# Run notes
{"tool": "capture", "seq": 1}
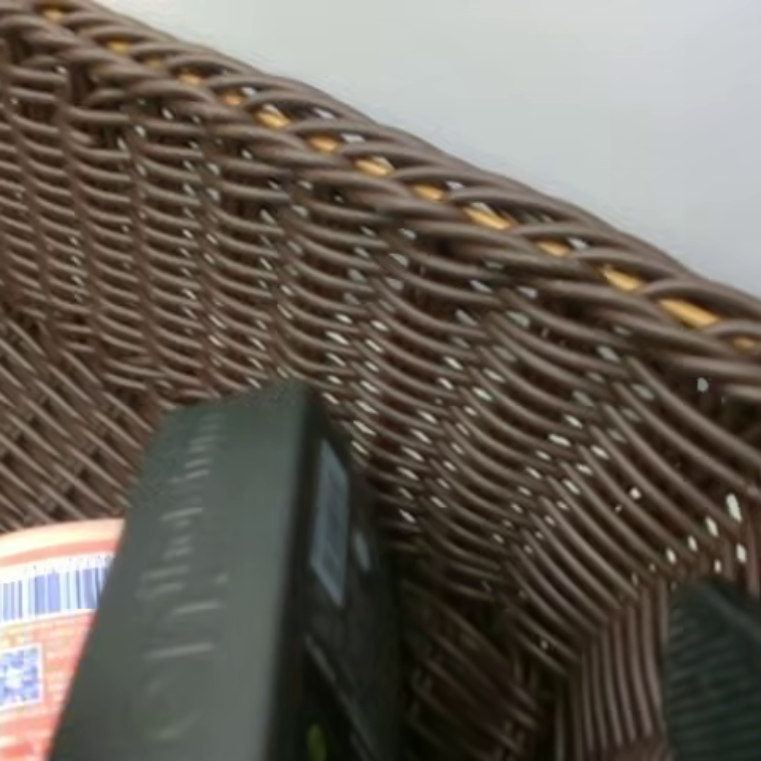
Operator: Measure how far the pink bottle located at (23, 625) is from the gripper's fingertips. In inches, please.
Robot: Estimated at 3.4 in.
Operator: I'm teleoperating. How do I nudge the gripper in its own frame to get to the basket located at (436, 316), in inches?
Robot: It needs 1.0 in to the right, 0.7 in up and 2.8 in forward.
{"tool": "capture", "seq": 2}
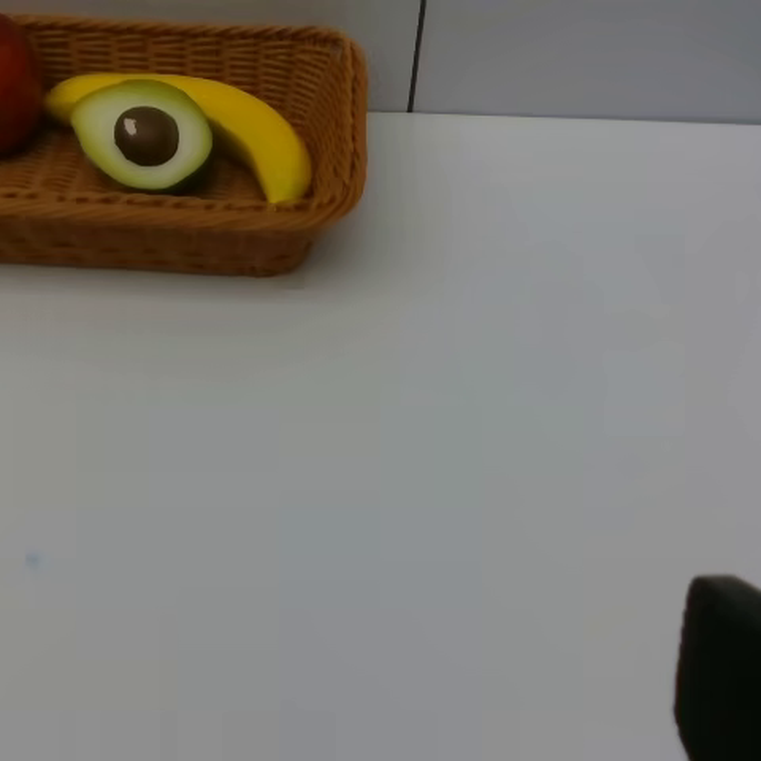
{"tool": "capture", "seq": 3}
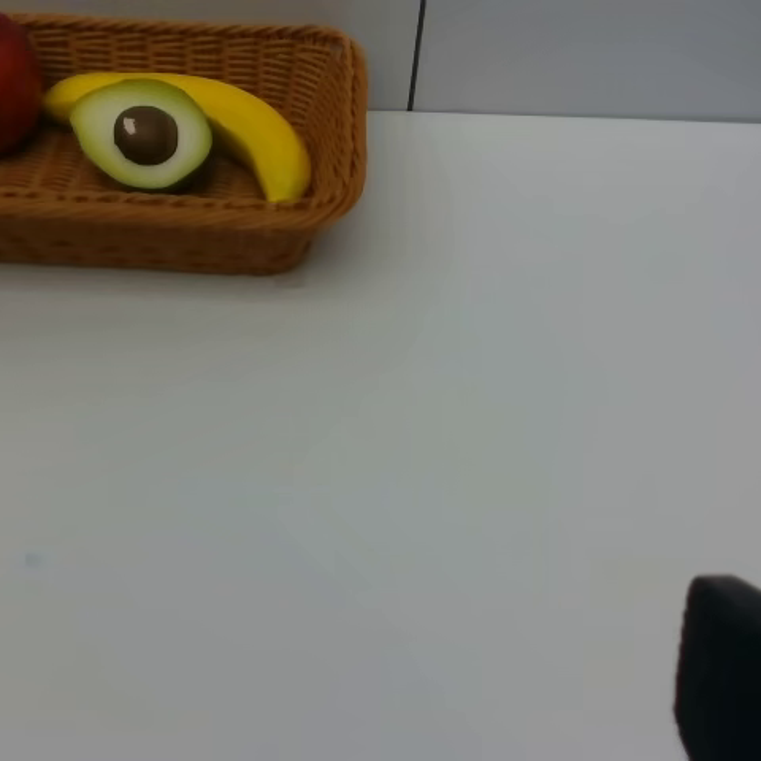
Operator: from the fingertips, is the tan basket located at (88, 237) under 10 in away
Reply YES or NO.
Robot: NO
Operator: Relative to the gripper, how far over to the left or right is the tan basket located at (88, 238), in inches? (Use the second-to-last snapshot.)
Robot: 4.1 in to the left, more or less.
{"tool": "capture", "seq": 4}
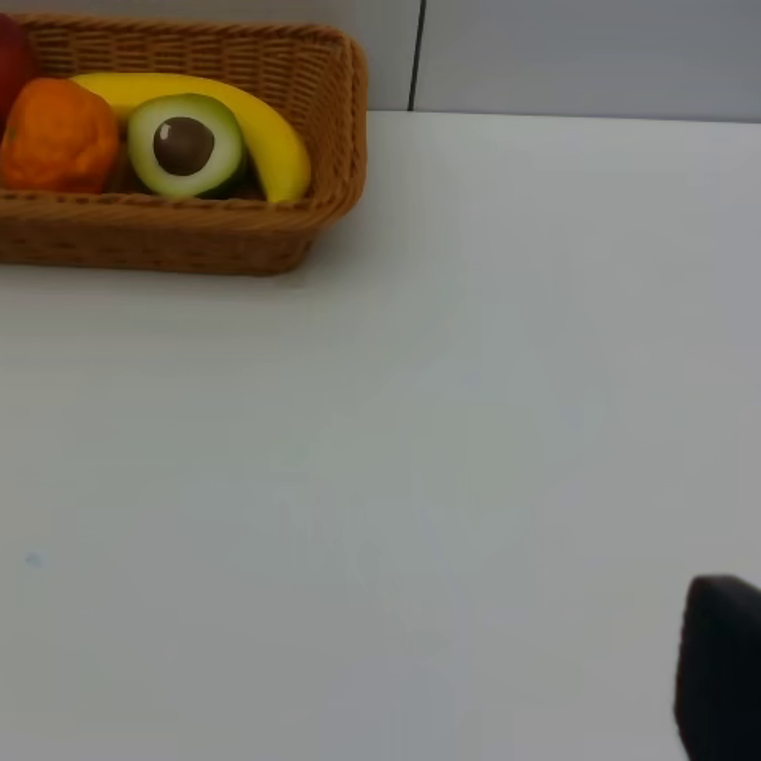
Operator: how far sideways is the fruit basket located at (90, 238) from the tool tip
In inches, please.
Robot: My estimate is 4.1 in to the left.
